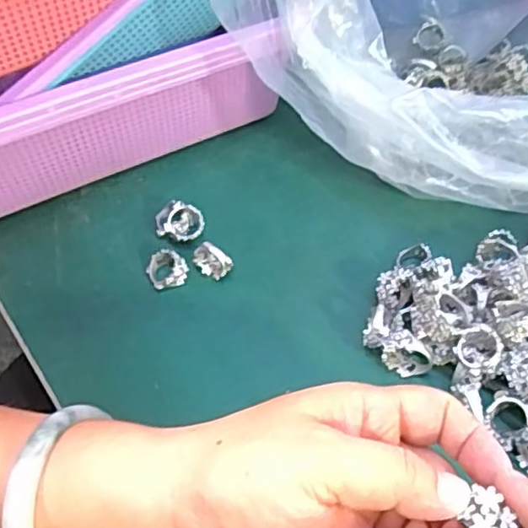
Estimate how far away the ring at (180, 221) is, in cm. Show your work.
Edges: (155, 221), (204, 221)
True size ≈ 3.0 cm
Apparent size = 204 − 155 = 49 px
Focal length ≈ 630 px
Distance from the camera = focal length × true size / apparent size = 630 × 3.0 / 49 = 38.6 cm
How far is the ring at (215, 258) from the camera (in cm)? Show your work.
Edges: (195, 249), (227, 274)
True size ≈ 2.4 cm
Apparent size = √((227 − 195)² + (274 − 249)²) = 41 px
Distance from the camera = focal length × true size / apparent size = 630 × 2.4 / 41 = 36.9 cm
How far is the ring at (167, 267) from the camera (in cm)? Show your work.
Edges: (145, 270), (188, 270)
True size ≈ 2.5 cm
Apparent size = 188 − 145 = 43 px
Distance from the camera = focal length × true size / apparent size = 630 × 2.5 / 43 = 36.6 cm
